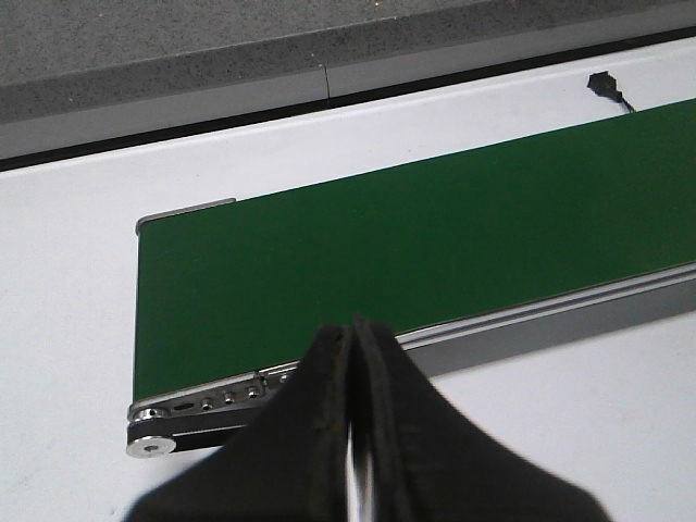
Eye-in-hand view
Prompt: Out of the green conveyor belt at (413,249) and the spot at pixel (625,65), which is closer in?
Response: The green conveyor belt at (413,249) is nearer.

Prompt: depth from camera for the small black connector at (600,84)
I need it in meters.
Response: Looks like 0.577 m.

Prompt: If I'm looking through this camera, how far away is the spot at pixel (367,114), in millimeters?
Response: 591 mm.

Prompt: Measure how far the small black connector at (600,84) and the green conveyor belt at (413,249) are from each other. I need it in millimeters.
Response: They're about 343 mm apart.

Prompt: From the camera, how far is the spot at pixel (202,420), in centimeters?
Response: Depth: 32.4 cm.

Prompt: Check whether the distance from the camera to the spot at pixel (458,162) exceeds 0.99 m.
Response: no

